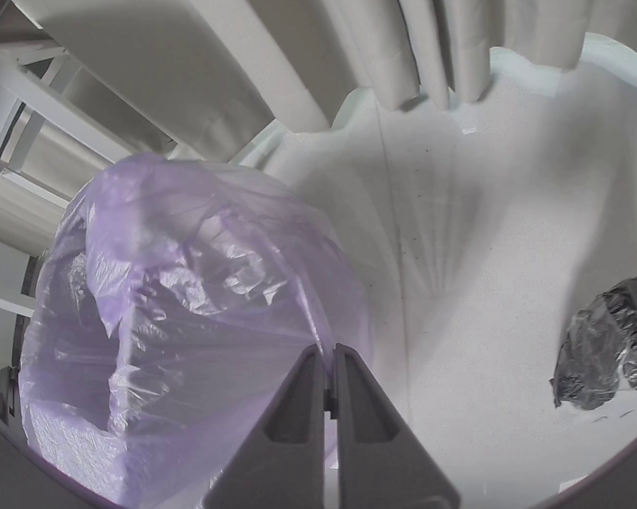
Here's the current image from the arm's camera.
1. What's the length of the vector from the surface at column 513, row 138 to the surface at column 318, row 196, in cm? Round it. Write numbers in words.
Twenty-eight centimetres
2. What's the length of the vector from the surface at column 495, row 357 to the surface at column 304, row 165, in cm? Round it. Write numbers in words.
Thirty-six centimetres
3. What's the length of the vector from the surface at column 503, row 136 to the surface at column 508, row 362, in cm? Round it. Write numbers in words.
Twenty-six centimetres
4. camera to the surface at column 508, row 362 distance pls
(Unit: cm) Round it. Write numbers in words.
Nineteen centimetres
5. What's the depth to the surface at column 538, row 236, in cm? Round it. Write numbers in words.
Twenty-one centimetres
6. Tell me how far into the scene the surface at column 318, row 196 sits, measured from the camera. (Unit: cm) Round it. Write numbers in words.
Thirty-five centimetres
